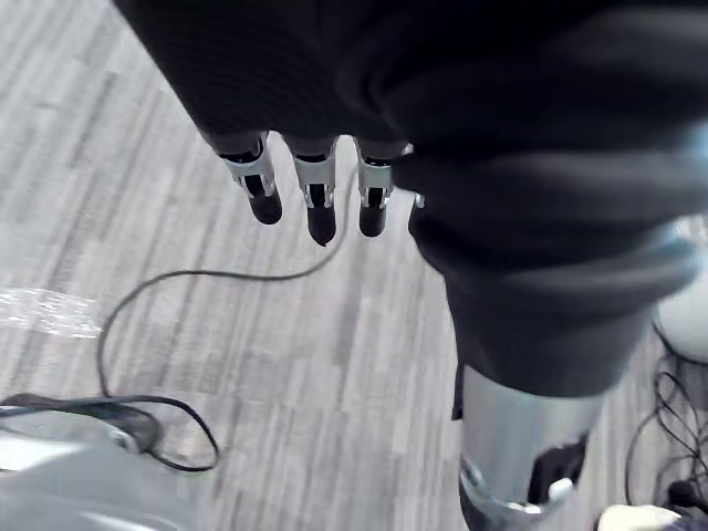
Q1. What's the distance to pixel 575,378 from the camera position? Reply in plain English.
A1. I'd say 6 cm.

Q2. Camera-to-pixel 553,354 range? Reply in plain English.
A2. 6 cm, roughly.

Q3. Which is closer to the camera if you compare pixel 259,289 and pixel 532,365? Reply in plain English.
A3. That would be pixel 532,365.

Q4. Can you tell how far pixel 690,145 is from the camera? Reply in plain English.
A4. Roughly 4 cm.

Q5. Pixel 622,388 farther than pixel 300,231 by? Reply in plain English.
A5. By about 30 cm.

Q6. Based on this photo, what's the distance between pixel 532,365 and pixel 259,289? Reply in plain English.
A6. ~52 cm

